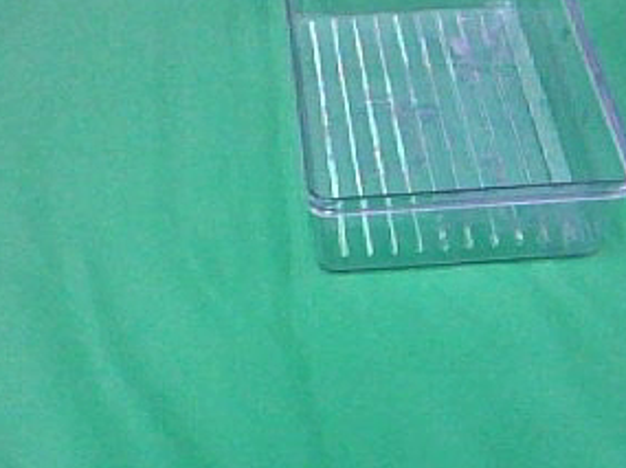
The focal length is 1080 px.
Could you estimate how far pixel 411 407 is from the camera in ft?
1.377

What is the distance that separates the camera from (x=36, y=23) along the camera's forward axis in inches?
22.53

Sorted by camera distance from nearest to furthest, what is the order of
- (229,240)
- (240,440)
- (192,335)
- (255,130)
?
(240,440)
(192,335)
(229,240)
(255,130)

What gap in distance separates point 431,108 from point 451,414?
0.172 meters

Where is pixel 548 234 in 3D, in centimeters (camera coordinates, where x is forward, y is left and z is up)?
(46.1, -10.0, 0.0)

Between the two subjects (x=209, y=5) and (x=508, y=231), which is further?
(x=209, y=5)

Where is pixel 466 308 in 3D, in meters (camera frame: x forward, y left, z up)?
(0.452, -0.064, -0.031)

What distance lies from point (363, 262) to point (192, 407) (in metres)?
0.099

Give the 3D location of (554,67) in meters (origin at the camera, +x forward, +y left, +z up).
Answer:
(0.526, -0.116, 0.080)

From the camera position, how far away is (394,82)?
0.543 meters

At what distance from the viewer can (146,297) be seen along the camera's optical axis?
1.488ft

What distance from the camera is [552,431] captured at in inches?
16.30

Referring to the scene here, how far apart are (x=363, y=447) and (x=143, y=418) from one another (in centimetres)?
8.5

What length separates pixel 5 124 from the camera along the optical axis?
52.3 cm

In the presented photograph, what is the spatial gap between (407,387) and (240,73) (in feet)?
0.657

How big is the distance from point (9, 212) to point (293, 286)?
13.4cm

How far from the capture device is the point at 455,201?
0.430 meters

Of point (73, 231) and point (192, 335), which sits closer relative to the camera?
point (192, 335)

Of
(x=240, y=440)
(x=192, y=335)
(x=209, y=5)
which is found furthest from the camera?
(x=209, y=5)

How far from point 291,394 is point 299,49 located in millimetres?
193

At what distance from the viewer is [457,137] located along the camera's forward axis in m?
0.517

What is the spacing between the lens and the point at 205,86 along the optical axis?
21.30 inches

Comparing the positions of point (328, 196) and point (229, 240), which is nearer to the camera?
point (328, 196)
